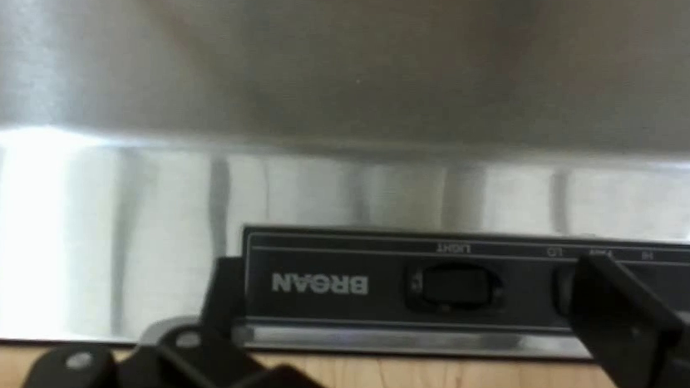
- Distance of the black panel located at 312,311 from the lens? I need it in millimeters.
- 183 mm
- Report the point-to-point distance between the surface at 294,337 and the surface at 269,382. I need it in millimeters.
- 89 mm
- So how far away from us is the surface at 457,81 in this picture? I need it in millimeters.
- 175 mm
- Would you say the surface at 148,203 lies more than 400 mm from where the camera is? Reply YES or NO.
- NO
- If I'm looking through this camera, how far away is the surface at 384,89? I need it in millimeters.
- 177 mm
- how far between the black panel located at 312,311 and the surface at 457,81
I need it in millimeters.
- 79 mm
